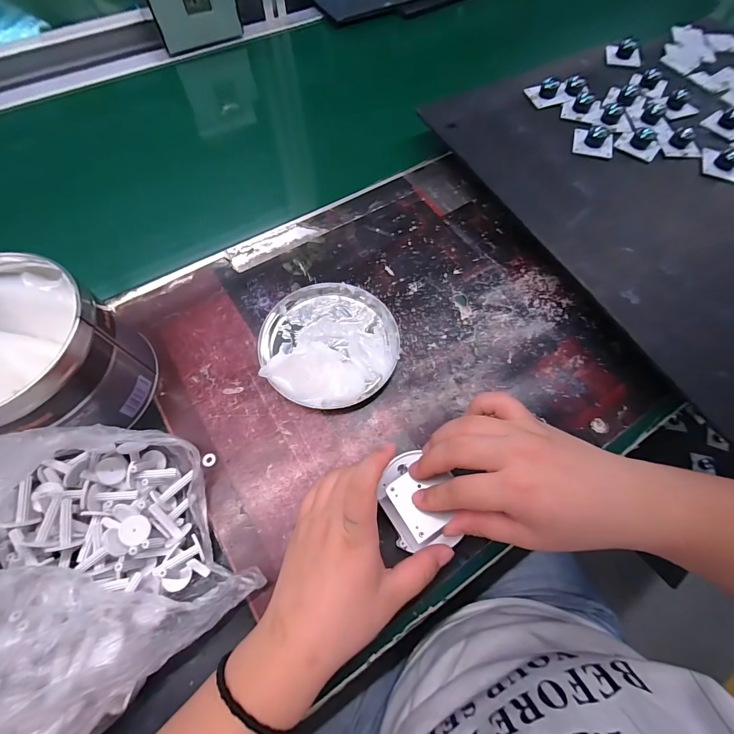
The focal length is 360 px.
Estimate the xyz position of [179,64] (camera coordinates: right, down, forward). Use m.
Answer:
(-0.299, -0.482, 0.567)

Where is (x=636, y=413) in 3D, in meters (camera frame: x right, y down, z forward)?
(0.241, 0.041, 0.318)

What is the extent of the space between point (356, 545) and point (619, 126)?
0.542 meters

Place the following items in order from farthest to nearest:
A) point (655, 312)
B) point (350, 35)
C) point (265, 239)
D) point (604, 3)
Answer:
1. point (604, 3)
2. point (350, 35)
3. point (265, 239)
4. point (655, 312)

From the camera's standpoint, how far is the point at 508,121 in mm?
434

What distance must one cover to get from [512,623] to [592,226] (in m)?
0.403

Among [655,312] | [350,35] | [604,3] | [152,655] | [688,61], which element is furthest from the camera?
[604,3]

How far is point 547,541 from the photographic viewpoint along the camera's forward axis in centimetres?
20.3

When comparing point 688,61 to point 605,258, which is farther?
point 688,61

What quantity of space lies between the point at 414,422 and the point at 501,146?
340 mm

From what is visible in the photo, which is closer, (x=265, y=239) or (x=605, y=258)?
(x=605, y=258)

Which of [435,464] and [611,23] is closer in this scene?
[435,464]

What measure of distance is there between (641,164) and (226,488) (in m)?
0.552

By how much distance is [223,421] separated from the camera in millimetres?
311

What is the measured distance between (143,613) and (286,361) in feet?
0.635

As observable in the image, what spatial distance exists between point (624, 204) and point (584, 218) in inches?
2.34

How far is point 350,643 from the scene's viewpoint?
201mm

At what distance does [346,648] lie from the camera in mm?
199

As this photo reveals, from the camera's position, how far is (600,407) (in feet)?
1.058

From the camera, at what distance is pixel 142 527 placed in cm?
25.1

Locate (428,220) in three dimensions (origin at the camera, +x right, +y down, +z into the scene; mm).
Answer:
(71, -170, 414)

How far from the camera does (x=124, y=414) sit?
292 millimetres

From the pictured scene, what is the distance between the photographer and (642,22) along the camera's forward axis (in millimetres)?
1185
